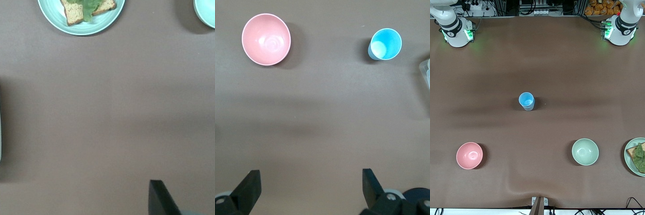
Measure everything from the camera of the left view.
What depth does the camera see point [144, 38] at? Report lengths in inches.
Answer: 23.6 in
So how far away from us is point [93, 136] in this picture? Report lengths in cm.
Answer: 64.3 cm
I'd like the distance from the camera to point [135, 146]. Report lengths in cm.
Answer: 65.2 cm
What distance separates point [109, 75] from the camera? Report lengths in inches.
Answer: 24.2 in
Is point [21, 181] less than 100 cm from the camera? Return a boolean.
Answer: true
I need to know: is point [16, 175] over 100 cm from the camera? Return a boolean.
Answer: false
